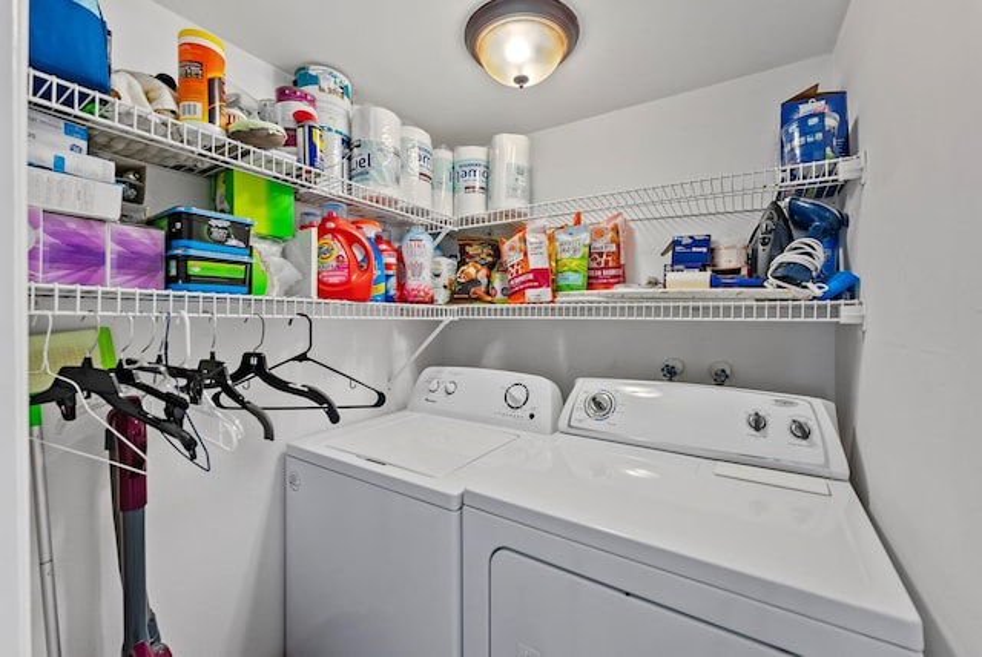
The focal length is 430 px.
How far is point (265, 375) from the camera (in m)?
1.184
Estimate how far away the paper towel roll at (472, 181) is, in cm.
179.0
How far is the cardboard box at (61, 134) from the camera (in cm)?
83.0
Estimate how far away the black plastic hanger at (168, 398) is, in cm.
90.2
